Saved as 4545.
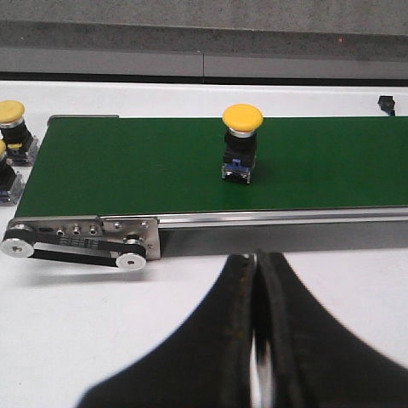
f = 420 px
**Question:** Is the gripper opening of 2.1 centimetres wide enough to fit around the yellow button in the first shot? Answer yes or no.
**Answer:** no

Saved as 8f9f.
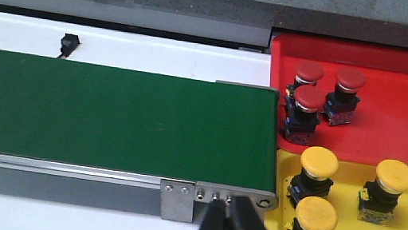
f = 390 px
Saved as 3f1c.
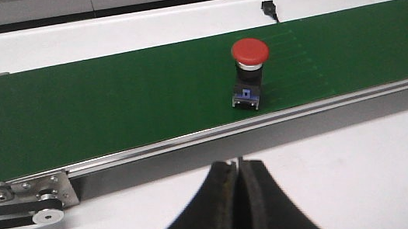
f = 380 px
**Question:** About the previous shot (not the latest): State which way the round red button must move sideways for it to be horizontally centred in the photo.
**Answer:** left

